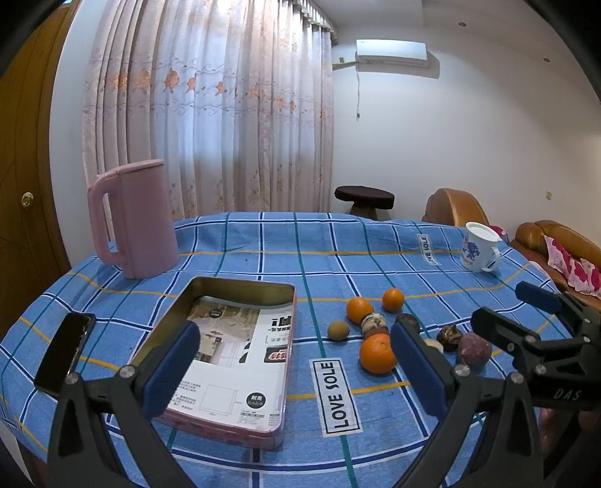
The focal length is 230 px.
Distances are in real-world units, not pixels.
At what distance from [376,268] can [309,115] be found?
200.4 centimetres

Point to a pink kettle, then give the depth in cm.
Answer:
[133, 220], 33.2 cm

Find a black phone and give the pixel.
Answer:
(63, 353)

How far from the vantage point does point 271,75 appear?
4.121 feet

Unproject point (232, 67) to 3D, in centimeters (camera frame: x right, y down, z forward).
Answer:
(-37.4, -114.8, 100.3)

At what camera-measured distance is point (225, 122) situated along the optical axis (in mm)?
1148

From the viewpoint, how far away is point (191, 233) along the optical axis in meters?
0.50

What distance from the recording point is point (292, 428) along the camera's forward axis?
0.545ft

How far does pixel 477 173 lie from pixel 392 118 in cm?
115.0

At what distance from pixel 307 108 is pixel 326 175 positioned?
803 millimetres

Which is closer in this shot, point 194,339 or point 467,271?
point 194,339

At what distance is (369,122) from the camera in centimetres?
219.7

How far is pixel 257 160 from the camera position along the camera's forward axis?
141.4cm

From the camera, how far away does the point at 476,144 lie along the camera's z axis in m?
1.70

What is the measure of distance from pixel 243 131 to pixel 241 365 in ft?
4.73

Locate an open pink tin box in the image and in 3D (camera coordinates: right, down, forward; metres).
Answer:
(229, 356), at (-0.075, 0.115, 0.240)

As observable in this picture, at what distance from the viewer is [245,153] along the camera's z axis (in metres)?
1.36

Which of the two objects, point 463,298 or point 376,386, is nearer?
point 376,386

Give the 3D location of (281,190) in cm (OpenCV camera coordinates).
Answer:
(-10.5, -54.1, 182.3)

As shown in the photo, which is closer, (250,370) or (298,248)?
(250,370)
